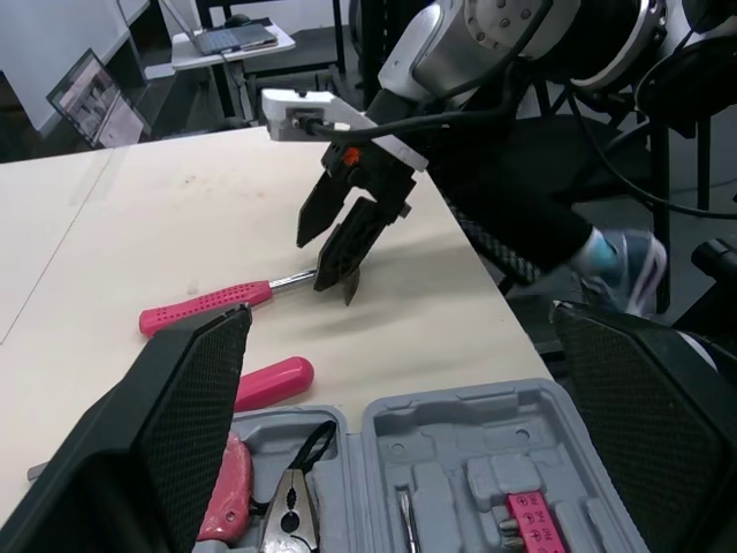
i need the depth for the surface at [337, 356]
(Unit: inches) 12.2
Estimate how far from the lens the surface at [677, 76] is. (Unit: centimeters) 27.3
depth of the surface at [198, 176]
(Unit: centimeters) 54.8
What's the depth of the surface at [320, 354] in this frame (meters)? 0.312
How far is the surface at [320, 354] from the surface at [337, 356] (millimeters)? 13
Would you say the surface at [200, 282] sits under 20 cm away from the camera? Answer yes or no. no
